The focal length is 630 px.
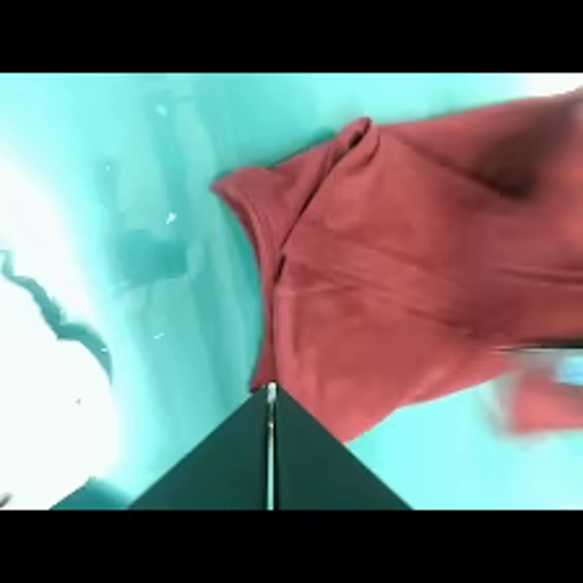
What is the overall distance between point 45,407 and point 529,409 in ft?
1.018

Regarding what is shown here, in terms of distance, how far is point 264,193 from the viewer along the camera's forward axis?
0.349m

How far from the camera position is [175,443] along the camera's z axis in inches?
14.70

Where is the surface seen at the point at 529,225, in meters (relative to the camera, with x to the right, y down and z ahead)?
(0.159, -0.047, 0.386)

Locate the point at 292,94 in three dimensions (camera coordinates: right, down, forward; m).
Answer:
(0.012, -0.116, 0.350)

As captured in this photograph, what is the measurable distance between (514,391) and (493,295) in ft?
0.238

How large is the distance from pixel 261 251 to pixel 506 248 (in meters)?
0.156

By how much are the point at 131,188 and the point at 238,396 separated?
0.448ft

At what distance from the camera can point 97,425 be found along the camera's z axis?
1.155 ft

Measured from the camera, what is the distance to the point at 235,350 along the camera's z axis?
37.1 cm

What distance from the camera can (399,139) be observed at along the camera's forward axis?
0.365m

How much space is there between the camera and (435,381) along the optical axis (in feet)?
1.299

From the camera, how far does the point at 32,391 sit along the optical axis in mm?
333

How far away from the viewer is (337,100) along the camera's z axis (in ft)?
1.167

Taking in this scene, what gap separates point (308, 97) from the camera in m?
0.352

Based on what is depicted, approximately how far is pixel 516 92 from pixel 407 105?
0.071m

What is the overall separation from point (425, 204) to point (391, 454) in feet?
0.536

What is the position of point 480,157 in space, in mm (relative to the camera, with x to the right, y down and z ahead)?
(126, -87, 377)
